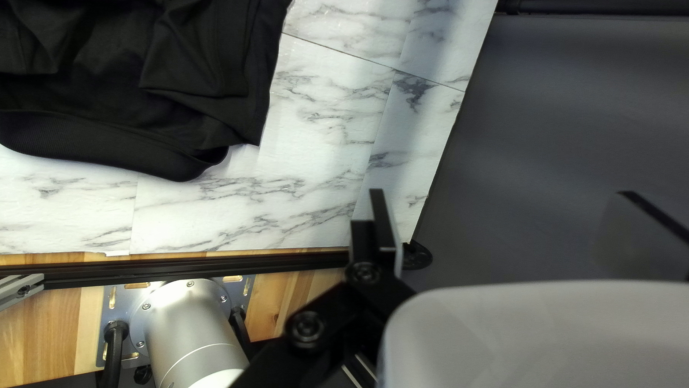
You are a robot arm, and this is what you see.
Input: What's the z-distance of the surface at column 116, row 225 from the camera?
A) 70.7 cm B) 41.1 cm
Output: B
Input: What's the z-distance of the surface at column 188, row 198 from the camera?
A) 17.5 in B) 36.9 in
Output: A
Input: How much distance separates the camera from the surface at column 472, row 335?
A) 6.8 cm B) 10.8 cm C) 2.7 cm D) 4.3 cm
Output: A
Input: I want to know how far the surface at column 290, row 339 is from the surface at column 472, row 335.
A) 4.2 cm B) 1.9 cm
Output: A
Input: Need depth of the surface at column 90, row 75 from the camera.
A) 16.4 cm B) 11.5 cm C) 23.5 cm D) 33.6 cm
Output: D
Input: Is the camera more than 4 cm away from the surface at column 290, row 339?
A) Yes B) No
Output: A
